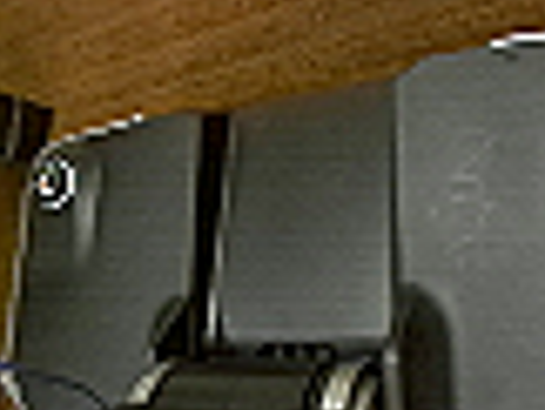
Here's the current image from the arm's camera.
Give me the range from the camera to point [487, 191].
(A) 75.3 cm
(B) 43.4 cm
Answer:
B
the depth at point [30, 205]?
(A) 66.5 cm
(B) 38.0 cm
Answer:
A
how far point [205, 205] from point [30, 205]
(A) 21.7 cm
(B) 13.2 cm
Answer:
A
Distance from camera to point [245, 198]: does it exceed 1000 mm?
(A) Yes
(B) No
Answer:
B
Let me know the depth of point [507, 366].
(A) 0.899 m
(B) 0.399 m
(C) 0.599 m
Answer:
B
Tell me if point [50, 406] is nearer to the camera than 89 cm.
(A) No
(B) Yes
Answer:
B
